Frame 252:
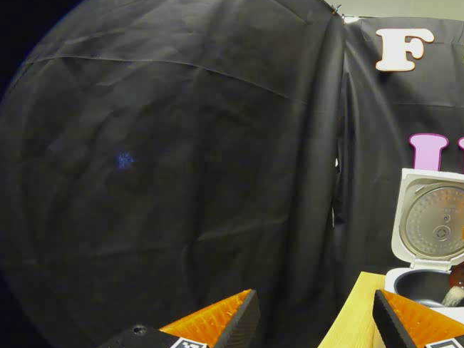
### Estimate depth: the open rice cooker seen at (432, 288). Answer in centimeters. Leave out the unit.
30.2

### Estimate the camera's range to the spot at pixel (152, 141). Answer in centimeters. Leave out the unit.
37.0

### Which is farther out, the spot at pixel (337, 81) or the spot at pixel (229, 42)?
spot at pixel (337, 81)

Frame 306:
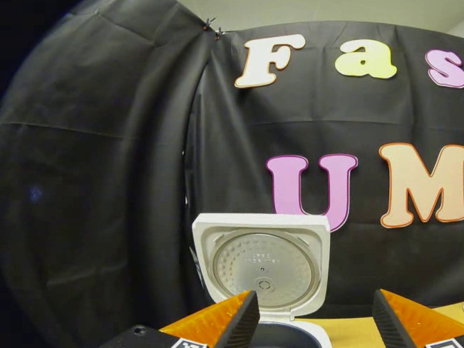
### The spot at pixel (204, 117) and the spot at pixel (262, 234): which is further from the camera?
spot at pixel (204, 117)

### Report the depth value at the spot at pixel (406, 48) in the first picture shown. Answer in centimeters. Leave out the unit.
63.4

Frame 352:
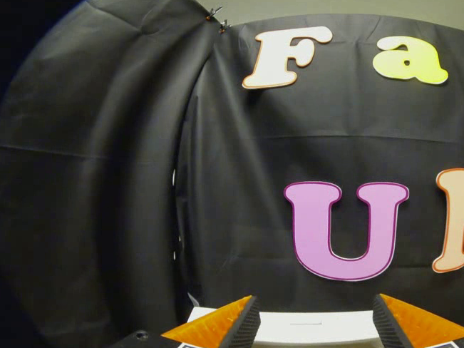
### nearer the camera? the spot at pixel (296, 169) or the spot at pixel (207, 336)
spot at pixel (207, 336)

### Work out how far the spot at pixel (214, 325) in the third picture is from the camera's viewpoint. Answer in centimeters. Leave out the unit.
9.8

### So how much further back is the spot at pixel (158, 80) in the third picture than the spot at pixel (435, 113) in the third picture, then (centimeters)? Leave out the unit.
18.0

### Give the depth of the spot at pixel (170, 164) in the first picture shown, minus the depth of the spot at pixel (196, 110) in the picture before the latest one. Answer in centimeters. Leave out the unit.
-45.3

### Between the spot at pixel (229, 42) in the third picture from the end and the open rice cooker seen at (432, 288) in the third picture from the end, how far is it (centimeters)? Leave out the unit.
79.3

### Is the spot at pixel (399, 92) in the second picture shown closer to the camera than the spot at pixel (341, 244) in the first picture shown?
yes

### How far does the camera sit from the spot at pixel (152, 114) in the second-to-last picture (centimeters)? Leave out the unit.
70.2

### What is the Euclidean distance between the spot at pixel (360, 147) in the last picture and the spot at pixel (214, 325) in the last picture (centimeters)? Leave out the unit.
52.9

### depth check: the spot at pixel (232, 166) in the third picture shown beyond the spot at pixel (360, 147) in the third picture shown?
yes

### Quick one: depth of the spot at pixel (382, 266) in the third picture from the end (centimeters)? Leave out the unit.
66.3

